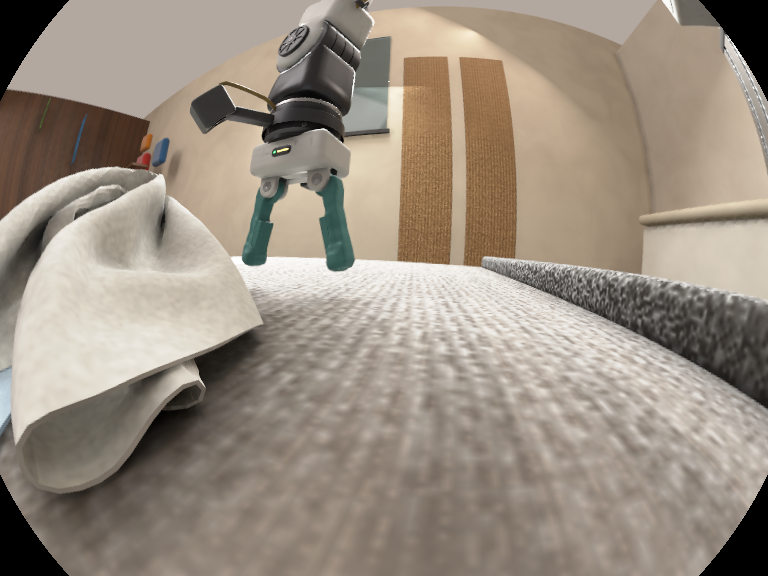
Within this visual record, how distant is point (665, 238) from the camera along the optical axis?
726 mm

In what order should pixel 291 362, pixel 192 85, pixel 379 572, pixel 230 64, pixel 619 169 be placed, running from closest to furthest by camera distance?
1. pixel 379 572
2. pixel 291 362
3. pixel 619 169
4. pixel 230 64
5. pixel 192 85

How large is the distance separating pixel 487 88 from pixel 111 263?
6.383 feet

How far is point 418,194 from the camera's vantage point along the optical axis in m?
1.468

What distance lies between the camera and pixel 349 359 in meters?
0.081

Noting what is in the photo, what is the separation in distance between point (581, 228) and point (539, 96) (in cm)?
94.8

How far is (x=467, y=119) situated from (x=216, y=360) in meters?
1.760

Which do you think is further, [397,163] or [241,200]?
[241,200]

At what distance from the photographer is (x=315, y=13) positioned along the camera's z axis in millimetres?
134

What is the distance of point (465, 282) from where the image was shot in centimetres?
32.0

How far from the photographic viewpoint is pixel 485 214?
1.395m

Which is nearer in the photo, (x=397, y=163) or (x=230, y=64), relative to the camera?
(x=397, y=163)

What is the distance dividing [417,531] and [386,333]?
3.44 inches

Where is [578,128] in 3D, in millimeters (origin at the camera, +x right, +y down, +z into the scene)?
(1315, -1078, 1146)

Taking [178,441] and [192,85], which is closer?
[178,441]

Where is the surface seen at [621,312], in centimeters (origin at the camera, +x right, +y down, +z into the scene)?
(15.4, 1.6, 11.6)

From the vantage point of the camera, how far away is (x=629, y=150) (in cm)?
105.2

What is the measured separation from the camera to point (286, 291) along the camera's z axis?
20.0cm

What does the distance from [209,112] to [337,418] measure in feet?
0.574

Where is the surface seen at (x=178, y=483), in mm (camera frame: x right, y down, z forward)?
(-33, 31, 23)

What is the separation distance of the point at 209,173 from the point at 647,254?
10.934 feet

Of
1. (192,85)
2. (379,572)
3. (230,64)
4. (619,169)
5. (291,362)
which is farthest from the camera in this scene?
(192,85)

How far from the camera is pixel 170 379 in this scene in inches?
1.40
